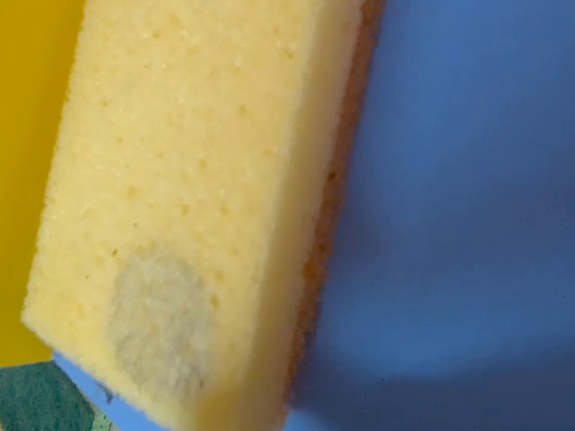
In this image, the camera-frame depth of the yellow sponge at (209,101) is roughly 10 cm.
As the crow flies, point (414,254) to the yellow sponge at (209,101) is 4 cm.
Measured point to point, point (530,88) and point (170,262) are 7 cm apart.
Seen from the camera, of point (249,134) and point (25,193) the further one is point (25,193).
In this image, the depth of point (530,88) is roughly 9 cm.
